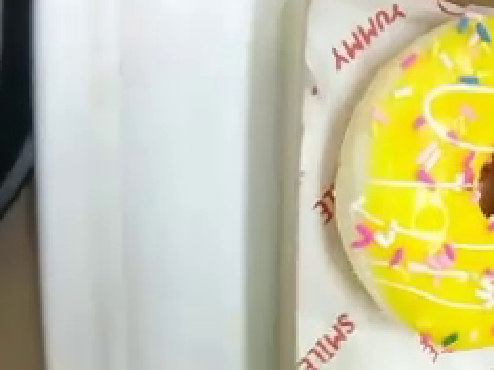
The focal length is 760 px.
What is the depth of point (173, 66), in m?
0.184
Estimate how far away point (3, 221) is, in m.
0.174
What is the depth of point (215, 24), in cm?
18.8
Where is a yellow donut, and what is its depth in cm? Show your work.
Position in the image: (488, 101)
Endpoints: (481, 15), (481, 345)
Span in the image = 345 − 15 = 330 px
Actual span ≈ 8.8 cm
Depth = focal length × actual span / span in the image = 760 × 8.8 / 330 = 20.3 cm
